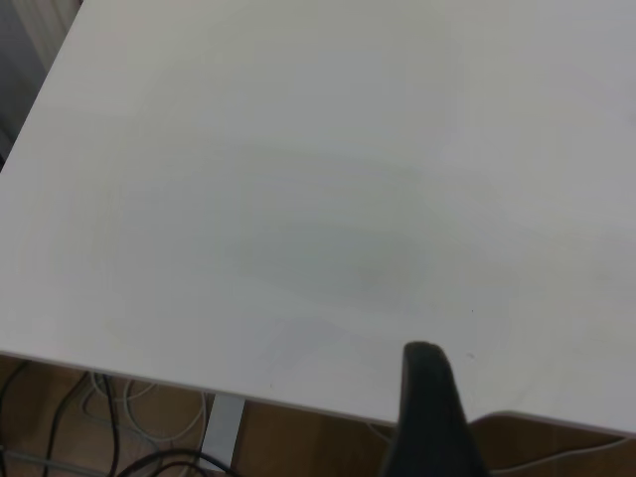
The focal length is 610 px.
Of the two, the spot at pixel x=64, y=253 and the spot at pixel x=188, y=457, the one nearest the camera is the spot at pixel x=64, y=253.
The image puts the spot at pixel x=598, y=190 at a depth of 53.9 centimeters.
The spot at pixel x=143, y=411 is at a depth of 120.1 centimeters.
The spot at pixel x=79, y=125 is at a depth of 54.9 centimeters.
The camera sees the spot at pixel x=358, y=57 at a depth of 59.6 centimeters.
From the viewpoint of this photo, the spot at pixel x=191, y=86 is 57.3 centimeters away.
